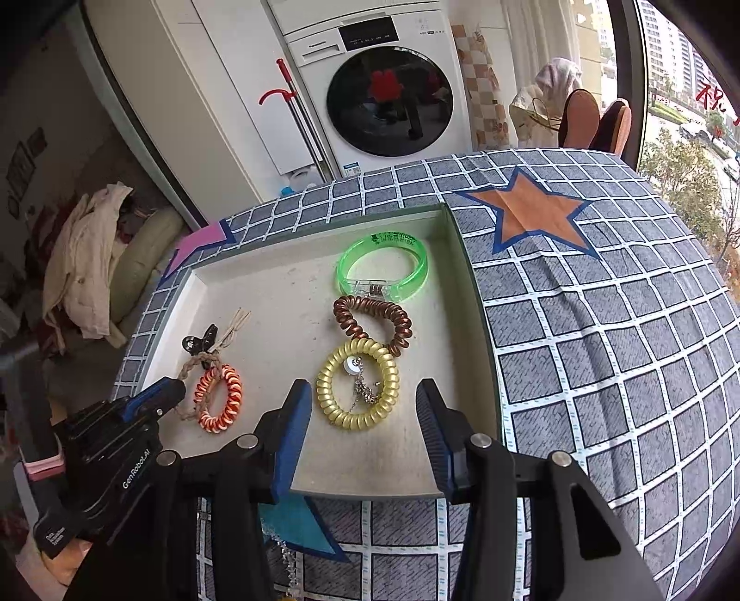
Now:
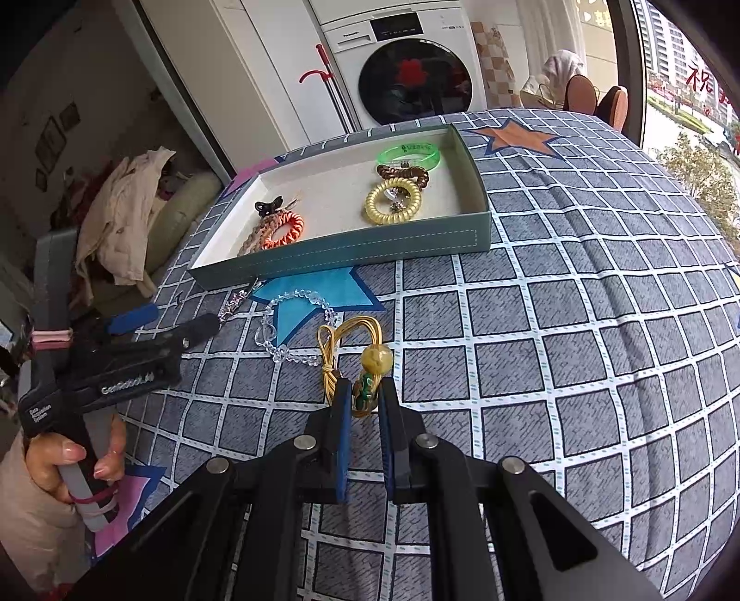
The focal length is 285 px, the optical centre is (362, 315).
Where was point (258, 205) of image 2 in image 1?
[188, 341]
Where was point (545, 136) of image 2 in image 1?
[568, 204]
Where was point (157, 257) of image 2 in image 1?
[121, 309]
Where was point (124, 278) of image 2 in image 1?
[91, 332]
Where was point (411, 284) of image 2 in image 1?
[383, 536]
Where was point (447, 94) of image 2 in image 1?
[423, 101]
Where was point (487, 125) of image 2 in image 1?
[489, 184]
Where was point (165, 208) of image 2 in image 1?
[125, 254]
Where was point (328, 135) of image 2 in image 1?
[294, 157]
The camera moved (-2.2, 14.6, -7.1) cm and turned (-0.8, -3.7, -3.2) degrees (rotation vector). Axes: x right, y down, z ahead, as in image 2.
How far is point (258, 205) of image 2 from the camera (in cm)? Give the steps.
In image 1: (188, 341)
Lens distortion: too large to triangulate
Estimated depth ≈ 30.8 cm
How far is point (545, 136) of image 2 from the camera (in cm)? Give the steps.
In image 1: (568, 204)
Lens distortion: too large to triangulate
Estimated depth ≈ 28.0 cm
